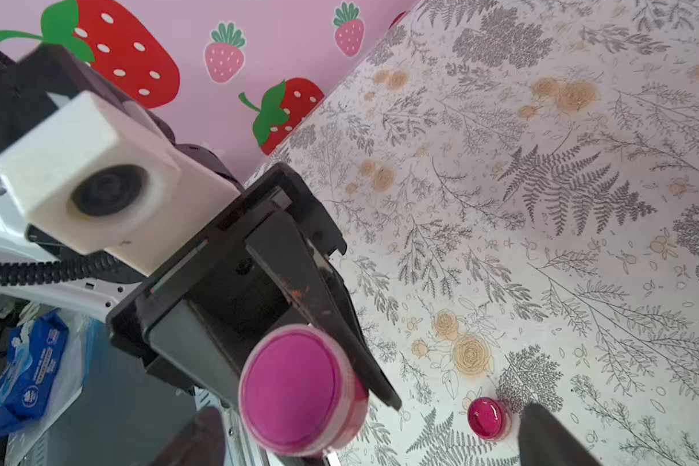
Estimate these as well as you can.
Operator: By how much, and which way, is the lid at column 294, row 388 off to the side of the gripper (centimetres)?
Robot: For the lid at column 294, row 388: 2.2 centimetres to the left.
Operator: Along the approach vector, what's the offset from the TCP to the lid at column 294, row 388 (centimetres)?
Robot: 1.6 centimetres in the pointing direction.
